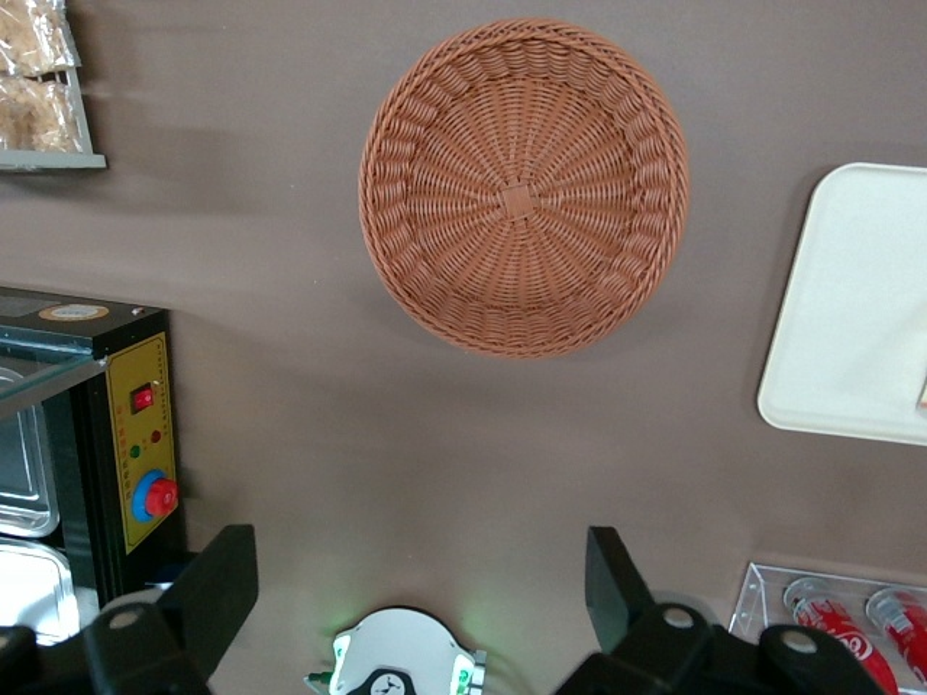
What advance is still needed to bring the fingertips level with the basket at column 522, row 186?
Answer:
Still 40 centimeters.
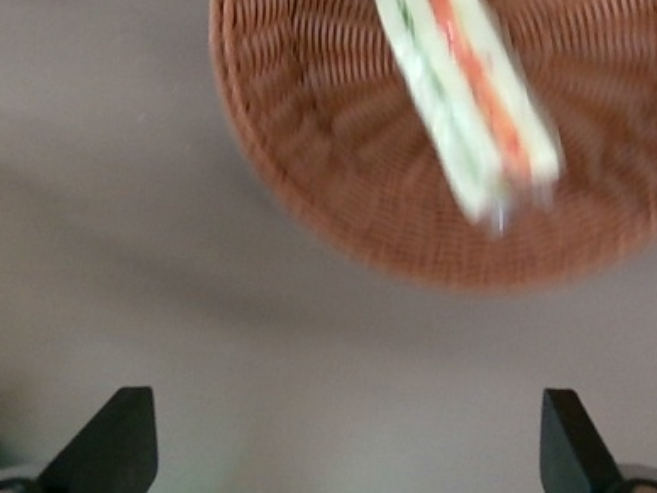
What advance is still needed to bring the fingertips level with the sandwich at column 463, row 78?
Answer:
Still 16 centimeters.
